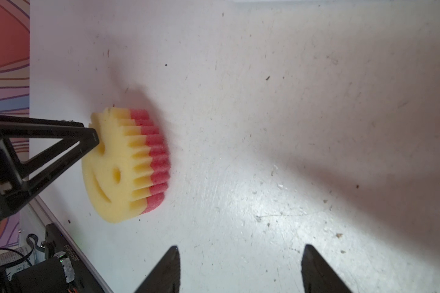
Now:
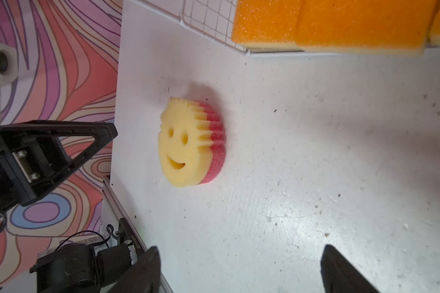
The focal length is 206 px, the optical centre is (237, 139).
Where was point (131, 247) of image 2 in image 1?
[65, 261]
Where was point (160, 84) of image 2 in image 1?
[95, 46]
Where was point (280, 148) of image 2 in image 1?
[275, 128]
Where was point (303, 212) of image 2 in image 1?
[306, 208]
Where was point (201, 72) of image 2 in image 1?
[157, 28]
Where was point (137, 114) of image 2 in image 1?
[63, 87]
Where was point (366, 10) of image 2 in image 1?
out of view
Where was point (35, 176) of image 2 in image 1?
moved
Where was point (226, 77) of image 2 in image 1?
[193, 34]
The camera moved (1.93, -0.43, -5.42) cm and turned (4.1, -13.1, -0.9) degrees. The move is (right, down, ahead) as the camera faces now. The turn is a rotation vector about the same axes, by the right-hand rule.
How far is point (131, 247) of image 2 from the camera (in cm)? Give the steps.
In image 1: (65, 261)
Lens distortion: small, but non-square pixels can throw off triangulation
Depth by eye ~ 42.5 cm
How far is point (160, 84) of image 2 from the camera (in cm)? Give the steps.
In image 1: (95, 46)
Lens distortion: small, but non-square pixels can throw off triangulation
Depth by eye ~ 36.6 cm
